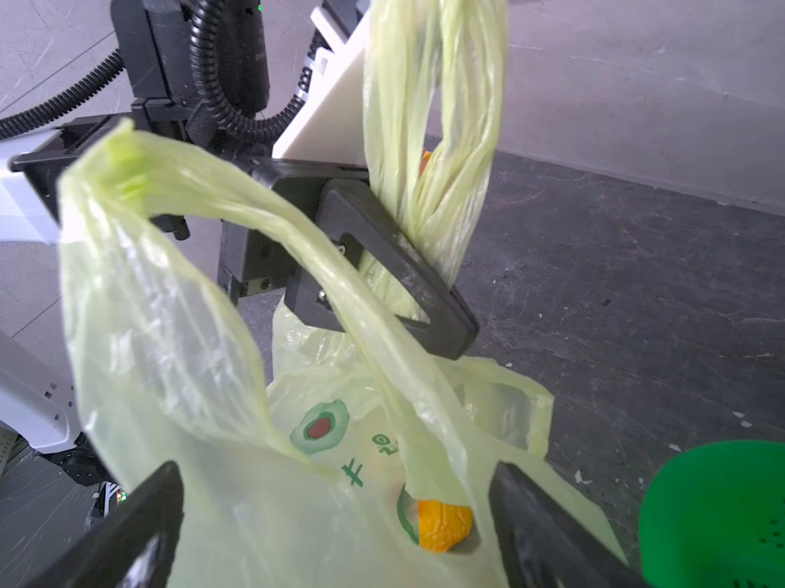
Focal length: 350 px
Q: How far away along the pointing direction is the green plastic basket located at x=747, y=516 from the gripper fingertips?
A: approx. 66 mm
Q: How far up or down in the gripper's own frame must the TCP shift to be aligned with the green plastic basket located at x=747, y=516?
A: down 121 mm
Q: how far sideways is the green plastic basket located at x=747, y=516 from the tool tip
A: right 240 mm
